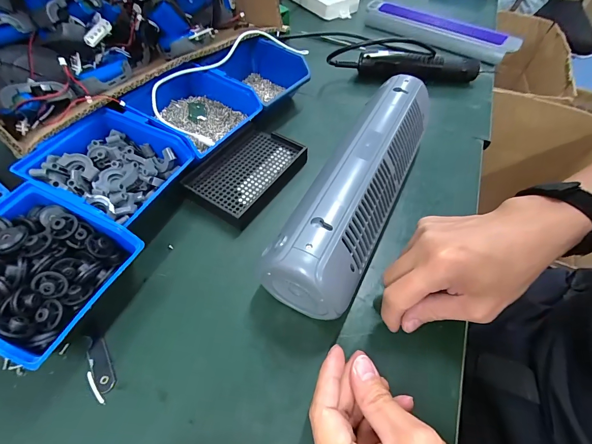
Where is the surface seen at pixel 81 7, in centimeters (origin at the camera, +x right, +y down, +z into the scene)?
(-26.2, -26.1, 37.2)

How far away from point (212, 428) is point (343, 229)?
0.604 feet

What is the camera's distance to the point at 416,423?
187 mm

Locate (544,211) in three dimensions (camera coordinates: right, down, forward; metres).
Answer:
(0.199, -0.008, 0.243)

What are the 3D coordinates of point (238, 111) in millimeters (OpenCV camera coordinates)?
(-78, -151, 414)

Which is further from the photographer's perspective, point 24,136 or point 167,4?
point 167,4

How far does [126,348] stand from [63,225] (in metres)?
0.119

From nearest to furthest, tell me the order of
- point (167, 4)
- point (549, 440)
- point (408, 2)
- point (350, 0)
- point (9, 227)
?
point (9, 227) < point (549, 440) < point (167, 4) < point (350, 0) < point (408, 2)

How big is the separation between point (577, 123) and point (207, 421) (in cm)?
122.2

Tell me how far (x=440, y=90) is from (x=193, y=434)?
0.582 metres

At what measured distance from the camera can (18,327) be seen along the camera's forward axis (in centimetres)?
22.1

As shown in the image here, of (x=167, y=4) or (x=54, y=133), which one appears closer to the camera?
(x=54, y=133)

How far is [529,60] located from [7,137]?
72.78 inches

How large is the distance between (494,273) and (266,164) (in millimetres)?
263

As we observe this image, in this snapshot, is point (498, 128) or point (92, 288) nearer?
point (92, 288)

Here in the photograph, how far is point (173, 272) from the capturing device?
30.7 cm

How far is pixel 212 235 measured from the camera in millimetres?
332

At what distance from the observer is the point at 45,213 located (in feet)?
0.880

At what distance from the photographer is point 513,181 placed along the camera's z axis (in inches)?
41.96

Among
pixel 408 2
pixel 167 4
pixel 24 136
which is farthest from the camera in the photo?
pixel 408 2

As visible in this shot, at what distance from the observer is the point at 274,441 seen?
23.4cm

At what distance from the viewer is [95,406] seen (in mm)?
241

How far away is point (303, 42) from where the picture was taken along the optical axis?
1.897 ft
